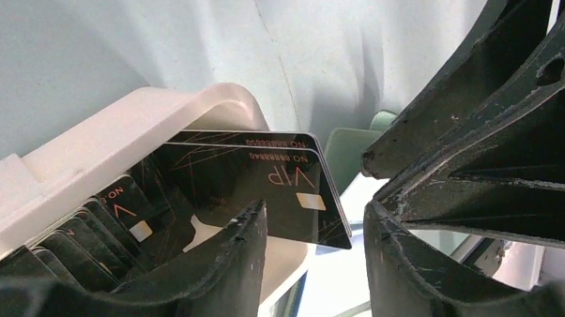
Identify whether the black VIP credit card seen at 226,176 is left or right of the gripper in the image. Left.
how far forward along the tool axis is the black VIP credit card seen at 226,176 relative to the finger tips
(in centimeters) 1.9 cm or so.
